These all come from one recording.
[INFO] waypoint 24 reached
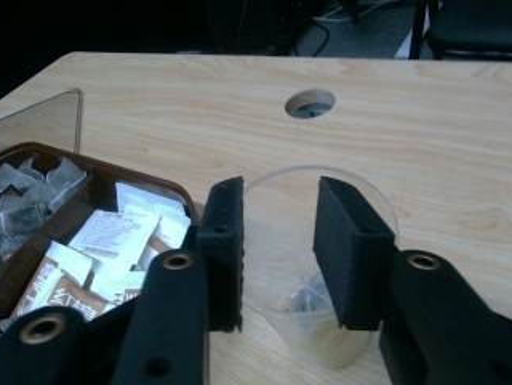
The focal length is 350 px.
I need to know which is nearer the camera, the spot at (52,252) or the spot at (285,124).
the spot at (52,252)

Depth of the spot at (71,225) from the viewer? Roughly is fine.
26 centimetres

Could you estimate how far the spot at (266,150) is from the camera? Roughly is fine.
32 centimetres

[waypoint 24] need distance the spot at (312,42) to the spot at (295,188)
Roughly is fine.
177 centimetres

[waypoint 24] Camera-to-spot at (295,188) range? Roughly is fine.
16 centimetres

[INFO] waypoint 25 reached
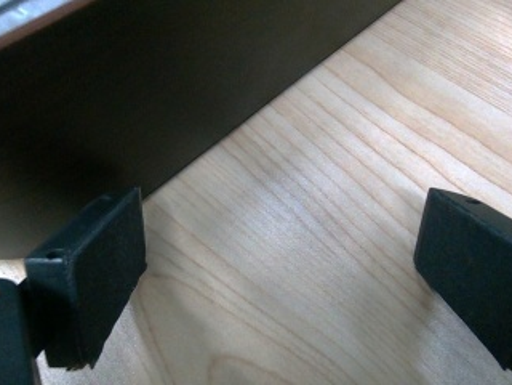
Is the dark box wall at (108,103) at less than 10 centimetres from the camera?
yep

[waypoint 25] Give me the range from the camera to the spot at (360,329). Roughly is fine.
9 centimetres

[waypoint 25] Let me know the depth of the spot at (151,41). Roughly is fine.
7 centimetres

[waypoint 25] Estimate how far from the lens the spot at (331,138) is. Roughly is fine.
12 centimetres

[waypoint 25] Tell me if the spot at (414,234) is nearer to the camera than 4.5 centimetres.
nope

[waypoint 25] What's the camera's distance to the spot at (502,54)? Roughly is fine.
14 centimetres

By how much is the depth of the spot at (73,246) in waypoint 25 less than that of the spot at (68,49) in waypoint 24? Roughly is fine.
115 centimetres

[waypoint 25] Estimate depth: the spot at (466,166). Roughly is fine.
12 centimetres

